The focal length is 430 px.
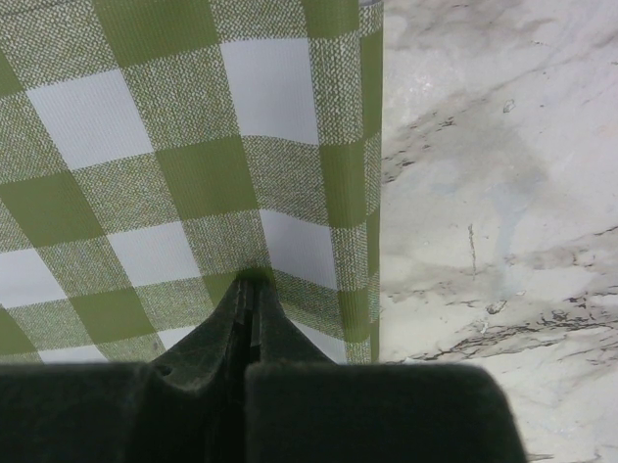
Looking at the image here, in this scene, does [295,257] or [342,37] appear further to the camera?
[295,257]

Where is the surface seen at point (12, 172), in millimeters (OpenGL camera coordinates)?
(-85, 17, -114)

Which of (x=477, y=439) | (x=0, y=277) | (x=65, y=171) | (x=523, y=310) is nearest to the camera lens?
(x=477, y=439)

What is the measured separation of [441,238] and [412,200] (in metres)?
0.02

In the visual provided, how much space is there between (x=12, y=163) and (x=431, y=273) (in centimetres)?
13.8

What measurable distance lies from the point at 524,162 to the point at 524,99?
0.78 inches

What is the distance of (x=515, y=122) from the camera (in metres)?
0.12

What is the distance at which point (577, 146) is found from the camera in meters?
0.13

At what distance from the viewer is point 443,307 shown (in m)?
0.17

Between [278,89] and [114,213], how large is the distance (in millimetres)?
64

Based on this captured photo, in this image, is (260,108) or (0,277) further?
(0,277)

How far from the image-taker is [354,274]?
136mm

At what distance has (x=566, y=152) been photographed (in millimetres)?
129

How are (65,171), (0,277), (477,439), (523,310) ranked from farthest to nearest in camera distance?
(523,310) > (0,277) > (65,171) > (477,439)

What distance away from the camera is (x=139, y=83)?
0.10m

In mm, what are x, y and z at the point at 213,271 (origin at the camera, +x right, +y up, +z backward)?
(-33, -14, -143)

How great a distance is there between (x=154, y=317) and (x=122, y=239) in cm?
3.7

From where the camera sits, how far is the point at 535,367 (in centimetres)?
19.4

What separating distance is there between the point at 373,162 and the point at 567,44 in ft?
0.18

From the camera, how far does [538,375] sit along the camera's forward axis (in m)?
0.20

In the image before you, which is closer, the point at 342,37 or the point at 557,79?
the point at 342,37

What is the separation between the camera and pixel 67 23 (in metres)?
0.09

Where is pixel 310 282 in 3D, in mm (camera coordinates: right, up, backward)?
(0, -17, -143)
